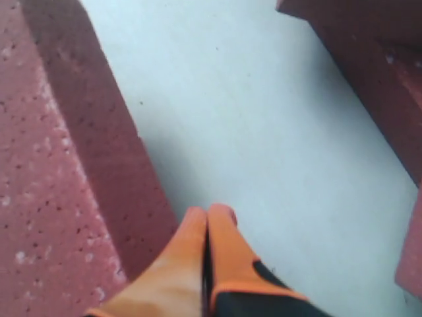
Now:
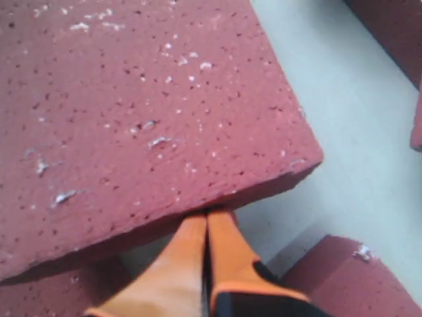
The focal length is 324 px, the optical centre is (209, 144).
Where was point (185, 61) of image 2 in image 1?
hidden
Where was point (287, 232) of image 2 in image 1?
out of view
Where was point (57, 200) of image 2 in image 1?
out of view
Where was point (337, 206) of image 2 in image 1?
out of view
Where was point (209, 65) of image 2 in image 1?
hidden
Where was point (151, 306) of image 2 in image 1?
on the gripper
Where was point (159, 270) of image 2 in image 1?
on the gripper
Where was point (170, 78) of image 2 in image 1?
hidden
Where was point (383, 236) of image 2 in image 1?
out of view
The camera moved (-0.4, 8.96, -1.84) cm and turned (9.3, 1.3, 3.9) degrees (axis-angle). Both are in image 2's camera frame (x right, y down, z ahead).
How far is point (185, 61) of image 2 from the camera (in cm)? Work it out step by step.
Match in image 1: hidden, so can't triangulate
Depth by eye ≈ 11.3 cm
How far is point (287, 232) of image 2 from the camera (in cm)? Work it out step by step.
Match in image 1: out of view, so can't triangulate
Depth by eye ≈ 17.8 cm
